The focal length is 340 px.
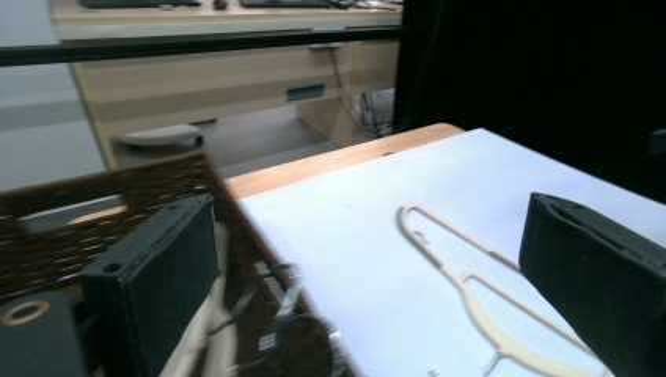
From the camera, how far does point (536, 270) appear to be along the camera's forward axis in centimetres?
9.0

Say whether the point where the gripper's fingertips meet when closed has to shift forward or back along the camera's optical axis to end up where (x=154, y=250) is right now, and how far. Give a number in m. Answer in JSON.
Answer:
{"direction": "back", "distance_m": 0.046}

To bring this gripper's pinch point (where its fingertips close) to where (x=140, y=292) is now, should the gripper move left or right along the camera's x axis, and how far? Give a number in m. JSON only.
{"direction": "left", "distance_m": 0.044}

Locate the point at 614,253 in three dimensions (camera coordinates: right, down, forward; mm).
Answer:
(56, 13, 67)

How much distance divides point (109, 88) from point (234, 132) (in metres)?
0.882

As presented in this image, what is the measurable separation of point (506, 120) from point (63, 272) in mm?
1326

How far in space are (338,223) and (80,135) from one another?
3.926ft

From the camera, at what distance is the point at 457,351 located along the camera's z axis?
31.9cm

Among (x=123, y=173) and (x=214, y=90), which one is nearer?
(x=123, y=173)

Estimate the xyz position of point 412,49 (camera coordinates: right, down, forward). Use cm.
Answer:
(35.6, -62.9, 153.4)

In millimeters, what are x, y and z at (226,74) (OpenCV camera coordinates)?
(-447, -479, 1427)

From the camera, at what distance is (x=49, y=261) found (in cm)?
33.6

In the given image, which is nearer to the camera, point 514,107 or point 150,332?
point 150,332

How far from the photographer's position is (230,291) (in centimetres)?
35.1

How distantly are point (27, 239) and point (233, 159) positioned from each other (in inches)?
59.98

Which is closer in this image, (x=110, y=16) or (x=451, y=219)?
(x=451, y=219)

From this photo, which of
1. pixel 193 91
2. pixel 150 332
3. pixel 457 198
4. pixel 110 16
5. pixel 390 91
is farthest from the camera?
pixel 390 91

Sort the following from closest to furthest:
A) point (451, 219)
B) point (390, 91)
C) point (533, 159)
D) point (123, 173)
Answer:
point (123, 173) < point (451, 219) < point (533, 159) < point (390, 91)

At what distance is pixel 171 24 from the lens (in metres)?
1.183

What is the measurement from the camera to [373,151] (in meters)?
0.694

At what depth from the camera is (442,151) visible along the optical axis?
0.671 meters

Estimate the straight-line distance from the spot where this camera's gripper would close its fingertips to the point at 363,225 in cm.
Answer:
35.9

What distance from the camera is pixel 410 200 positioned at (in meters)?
0.525

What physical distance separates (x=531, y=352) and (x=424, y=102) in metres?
1.402

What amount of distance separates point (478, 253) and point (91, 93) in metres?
1.355

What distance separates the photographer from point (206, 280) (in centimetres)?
8.9

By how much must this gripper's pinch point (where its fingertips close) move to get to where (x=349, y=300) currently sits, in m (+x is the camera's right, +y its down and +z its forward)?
(0.007, 0.112, 0.248)
